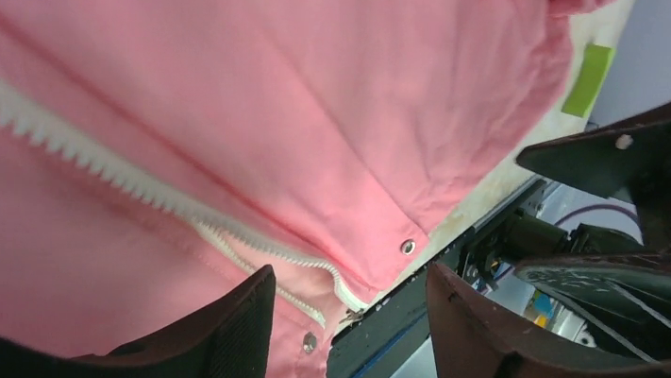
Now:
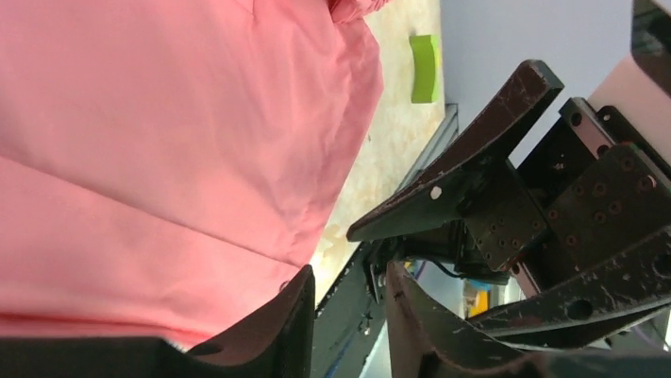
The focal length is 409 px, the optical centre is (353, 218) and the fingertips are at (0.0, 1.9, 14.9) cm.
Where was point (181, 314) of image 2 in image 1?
[332, 235]
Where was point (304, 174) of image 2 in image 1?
[461, 150]
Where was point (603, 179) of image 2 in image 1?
out of view
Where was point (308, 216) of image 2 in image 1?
[449, 190]
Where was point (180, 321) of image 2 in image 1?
[329, 241]
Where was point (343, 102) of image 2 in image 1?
[522, 94]
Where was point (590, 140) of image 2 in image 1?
out of view
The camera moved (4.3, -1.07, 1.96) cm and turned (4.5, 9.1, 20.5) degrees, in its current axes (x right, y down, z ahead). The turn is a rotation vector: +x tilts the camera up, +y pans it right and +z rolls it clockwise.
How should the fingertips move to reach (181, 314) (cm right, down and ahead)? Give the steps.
Match in image 1: (332, 235)
Lens distortion: small
Corrected for the turn = (332, 235) rotated by (-4.5, -9.1, -20.5) degrees = (280, 286)
Parallax in x = 280 - 181 = 99 px
Pixels from centre = 280 - 353 = -73 px
Depth = (focal length · move right - pixels from centre · move ahead) / parallax = (409 · 4.3 - (-73) · 1.96) / 99 = (1758.7 - (-143.08)) / 99 = 1901.78 / 99 = 19.2 cm
Right of the camera = (x - centre x) · depth / focal length = (181 - 353) · 19.2 / 409 = -8.1 cm
Down from the camera = (y - centre y) · depth / focal length = (314 - 218) · 19.2 / 409 = 4.5 cm
Offset = (right, down, depth) - fingertips = (-8.1, 4.5, 19.2) - (0.0, 1.9, 14.9) = (-8.1, 2.6, 4.3) cm
Between the fingers? no
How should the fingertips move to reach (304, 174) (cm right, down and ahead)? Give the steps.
Match in image 1: (461, 150)
Lens distortion: small
Corrected for the turn = (461, 150) rotated by (-4.5, -9.1, -20.5) degrees = (371, 162)
Parallax in x = 371 - 304 = 67 px
Pixels from centre = 371 - 353 = 18 px
Depth = (focal length · move right - pixels from centre · move ahead) / parallax = (409 · 4.3 - 18 · 1.96) / 67 = (1758.7 - 35.28) / 67 = 1723.42 / 67 = 25.7 cm
Right of the camera = (x - centre x) · depth / focal length = (304 - 353) · 25.7 / 409 = -3.1 cm
Down from the camera = (y - centre y) · depth / focal length = (174 - 218) · 25.7 / 409 = -2.8 cm
Offset = (right, down, depth) - fingertips = (-3.1, -2.8, 25.7) - (0.0, 1.9, 14.9) = (-3.1, -4.7, 10.8) cm
Between the fingers? no
